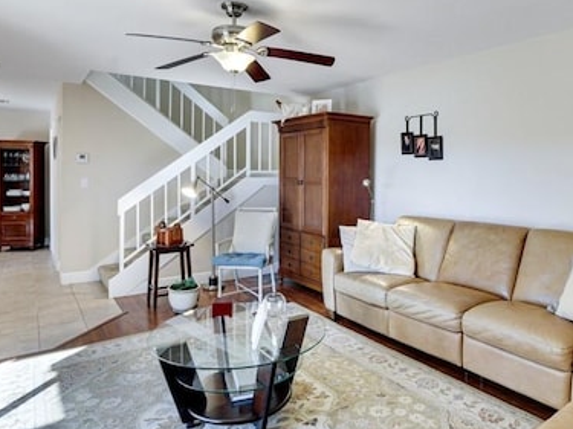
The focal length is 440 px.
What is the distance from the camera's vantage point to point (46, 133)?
8521 millimetres

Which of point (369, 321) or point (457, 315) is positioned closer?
point (457, 315)

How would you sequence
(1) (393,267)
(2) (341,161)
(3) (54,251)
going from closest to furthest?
(1) (393,267), (2) (341,161), (3) (54,251)

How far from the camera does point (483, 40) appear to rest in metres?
3.15

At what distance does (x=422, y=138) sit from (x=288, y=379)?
2534 mm

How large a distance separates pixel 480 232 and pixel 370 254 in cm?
93

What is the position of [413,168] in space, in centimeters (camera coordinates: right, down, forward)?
(129, -46, 422)

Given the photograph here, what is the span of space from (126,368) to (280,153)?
2.89 meters

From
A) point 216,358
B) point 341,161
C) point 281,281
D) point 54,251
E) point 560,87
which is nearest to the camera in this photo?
point 216,358

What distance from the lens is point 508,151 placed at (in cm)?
330

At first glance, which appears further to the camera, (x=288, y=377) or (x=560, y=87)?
(x=560, y=87)

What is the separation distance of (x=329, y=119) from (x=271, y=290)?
2.03 metres

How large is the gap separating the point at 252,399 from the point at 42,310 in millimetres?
2947

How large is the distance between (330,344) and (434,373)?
2.75 feet

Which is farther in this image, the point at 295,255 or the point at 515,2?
the point at 295,255

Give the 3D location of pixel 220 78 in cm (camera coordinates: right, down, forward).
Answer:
(-69, -150, 487)

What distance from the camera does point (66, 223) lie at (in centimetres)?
551

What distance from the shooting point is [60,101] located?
5660mm

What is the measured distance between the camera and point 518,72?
3164mm

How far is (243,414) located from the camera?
2.32m

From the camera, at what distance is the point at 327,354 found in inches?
124

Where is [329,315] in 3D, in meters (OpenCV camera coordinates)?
(0.42, 0.92, 4.06)

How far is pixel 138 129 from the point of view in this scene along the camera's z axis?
5.84 meters
